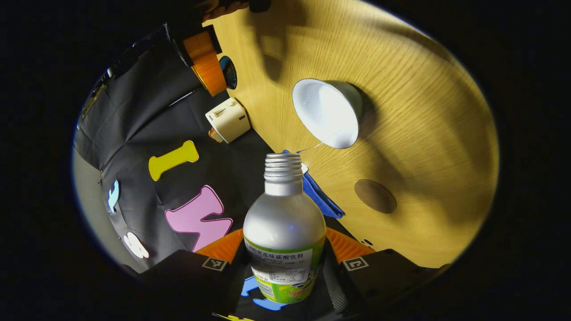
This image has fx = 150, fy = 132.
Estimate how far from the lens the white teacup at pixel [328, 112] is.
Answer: 14.0 centimetres.
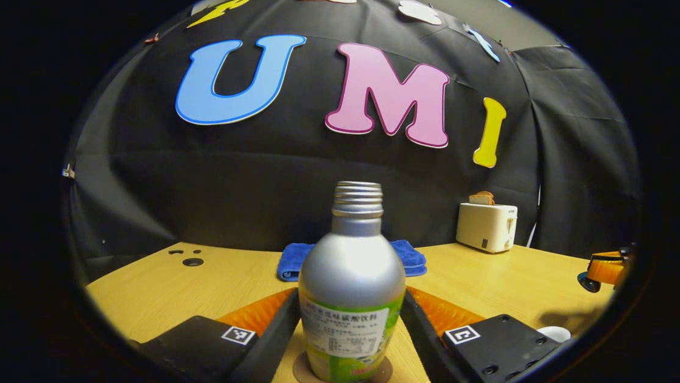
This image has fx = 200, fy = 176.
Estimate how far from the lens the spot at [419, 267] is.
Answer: 36.8 centimetres.
